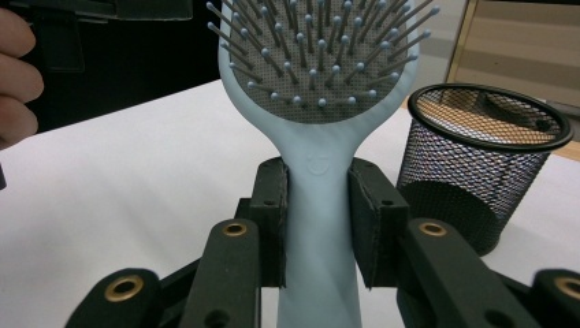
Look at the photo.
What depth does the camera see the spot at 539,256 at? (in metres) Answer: 0.213 m
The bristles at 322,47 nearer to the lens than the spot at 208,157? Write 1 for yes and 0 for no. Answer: 1
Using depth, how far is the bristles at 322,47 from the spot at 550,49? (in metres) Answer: 1.391 m
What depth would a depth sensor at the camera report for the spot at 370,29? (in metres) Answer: 0.088 m
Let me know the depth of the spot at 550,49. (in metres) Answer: 1.056 m
